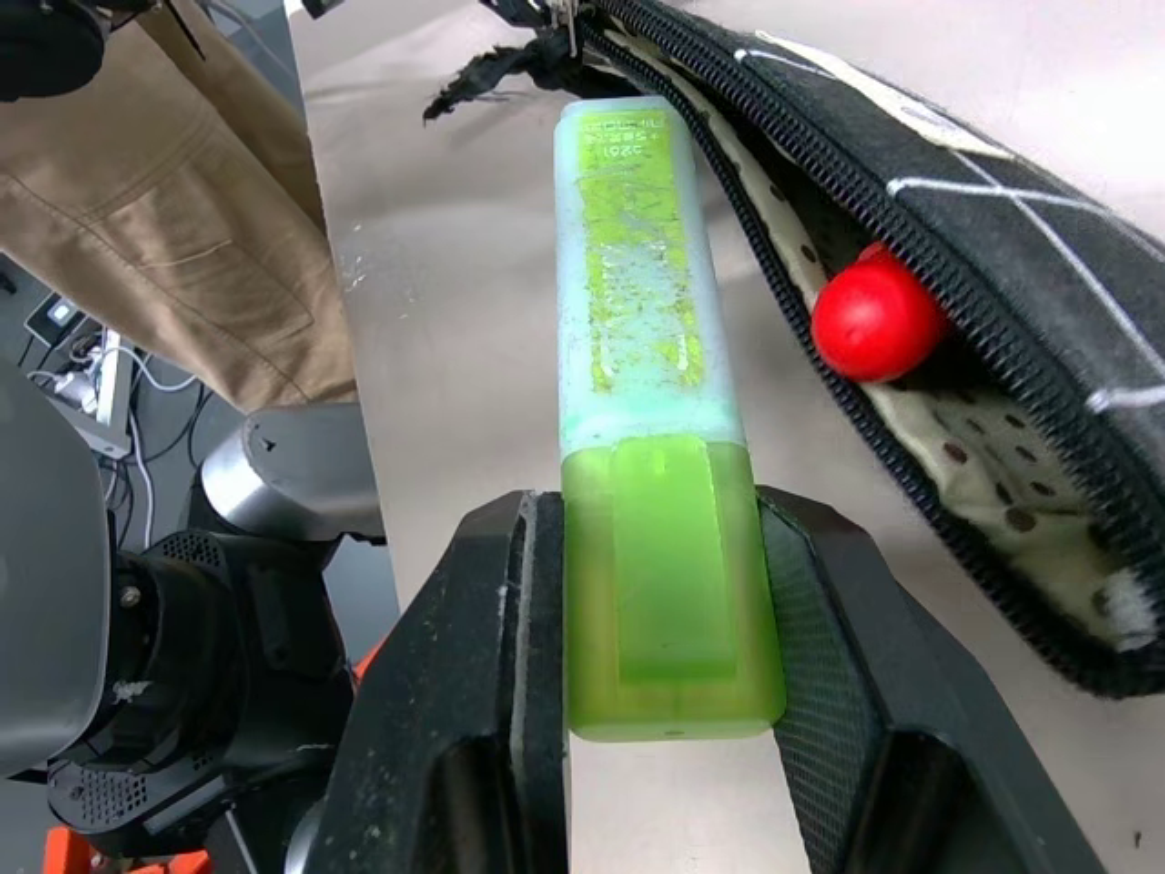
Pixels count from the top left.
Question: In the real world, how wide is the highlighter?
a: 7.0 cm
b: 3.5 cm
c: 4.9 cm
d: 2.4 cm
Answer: d: 2.4 cm

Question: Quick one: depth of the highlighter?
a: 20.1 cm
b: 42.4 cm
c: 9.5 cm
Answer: c: 9.5 cm

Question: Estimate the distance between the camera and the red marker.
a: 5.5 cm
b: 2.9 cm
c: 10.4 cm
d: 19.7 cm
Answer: c: 10.4 cm

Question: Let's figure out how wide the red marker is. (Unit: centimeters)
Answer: 1.9 cm.

